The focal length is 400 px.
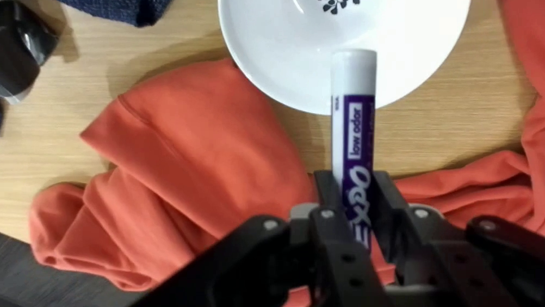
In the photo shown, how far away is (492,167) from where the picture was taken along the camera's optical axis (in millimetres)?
378

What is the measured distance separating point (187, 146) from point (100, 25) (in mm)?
122

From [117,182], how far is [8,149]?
15.3 centimetres

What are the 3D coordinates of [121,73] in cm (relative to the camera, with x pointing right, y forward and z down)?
(-13.6, 36.3, -7.3)

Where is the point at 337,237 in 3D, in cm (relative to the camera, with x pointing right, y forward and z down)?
(1.8, 11.3, 2.4)

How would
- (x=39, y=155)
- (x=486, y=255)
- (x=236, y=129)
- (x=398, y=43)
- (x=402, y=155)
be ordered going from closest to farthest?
(x=486, y=255)
(x=398, y=43)
(x=236, y=129)
(x=402, y=155)
(x=39, y=155)

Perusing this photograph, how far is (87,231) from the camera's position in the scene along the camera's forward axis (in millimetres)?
415

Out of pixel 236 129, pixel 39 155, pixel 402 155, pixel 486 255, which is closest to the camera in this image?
pixel 486 255

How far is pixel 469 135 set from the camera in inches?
14.62

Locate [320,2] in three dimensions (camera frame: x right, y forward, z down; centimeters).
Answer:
(3.6, 29.9, -11.3)

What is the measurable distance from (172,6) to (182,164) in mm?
134

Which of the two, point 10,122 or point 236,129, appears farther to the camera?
point 10,122

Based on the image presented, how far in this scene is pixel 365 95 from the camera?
0.484ft

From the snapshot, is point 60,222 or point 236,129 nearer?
point 236,129

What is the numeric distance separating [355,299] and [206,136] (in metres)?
0.275

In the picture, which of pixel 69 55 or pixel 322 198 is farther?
pixel 69 55

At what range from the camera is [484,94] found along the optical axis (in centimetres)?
34.4

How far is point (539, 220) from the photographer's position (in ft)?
1.191

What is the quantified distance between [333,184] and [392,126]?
0.795 feet

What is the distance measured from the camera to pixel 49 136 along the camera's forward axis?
42.3cm

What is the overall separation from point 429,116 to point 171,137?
0.234m

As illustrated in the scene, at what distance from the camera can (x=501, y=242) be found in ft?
0.363

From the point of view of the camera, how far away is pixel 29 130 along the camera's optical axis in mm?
419
